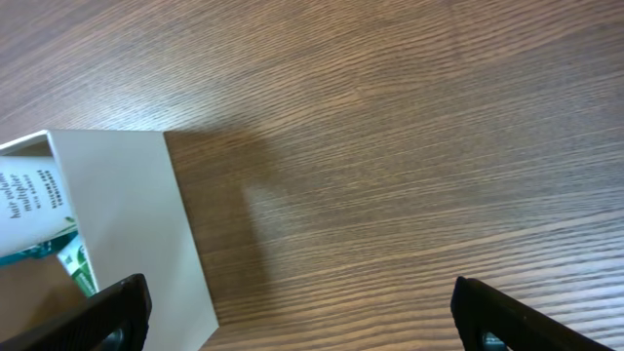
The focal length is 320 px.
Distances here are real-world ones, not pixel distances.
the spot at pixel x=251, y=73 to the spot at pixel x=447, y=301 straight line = 237 mm.
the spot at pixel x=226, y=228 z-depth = 277 mm.
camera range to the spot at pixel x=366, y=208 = 248 mm.
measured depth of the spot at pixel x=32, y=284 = 311 mm.
